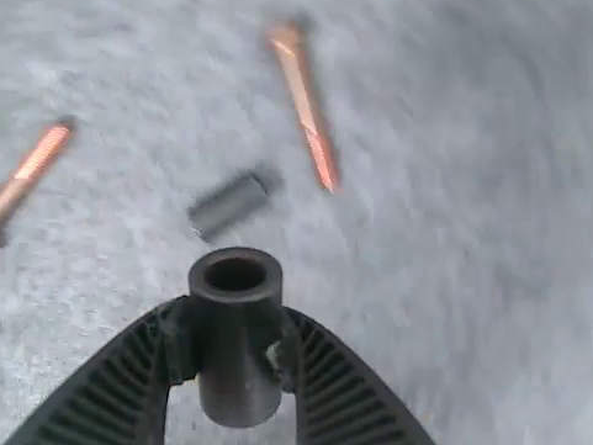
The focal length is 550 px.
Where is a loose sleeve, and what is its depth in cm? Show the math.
Pixel: (228, 204)
Opposite edges: (218, 187), (239, 221)
Apparent size = √((239 − 218)² + (221 − 187)²) = 40 px
Actual size ≈ 1.7 cm
Distance = focal length × actual size ÷ apparent size = 550 × 1.7 ÷ 40 = 23.4 cm
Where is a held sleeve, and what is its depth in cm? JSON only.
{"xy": [237, 382], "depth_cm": 11.8}
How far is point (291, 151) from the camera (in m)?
0.248
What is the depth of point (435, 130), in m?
0.247
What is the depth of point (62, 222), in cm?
25.4
